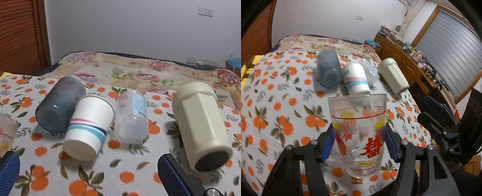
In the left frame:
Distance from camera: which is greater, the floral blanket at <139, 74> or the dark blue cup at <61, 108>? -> the floral blanket
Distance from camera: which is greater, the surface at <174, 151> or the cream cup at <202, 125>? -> the surface at <174, 151>
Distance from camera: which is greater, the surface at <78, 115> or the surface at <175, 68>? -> the surface at <175, 68>
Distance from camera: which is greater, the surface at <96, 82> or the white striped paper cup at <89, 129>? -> the surface at <96, 82>
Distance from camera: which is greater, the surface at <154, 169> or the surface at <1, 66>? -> the surface at <1, 66>
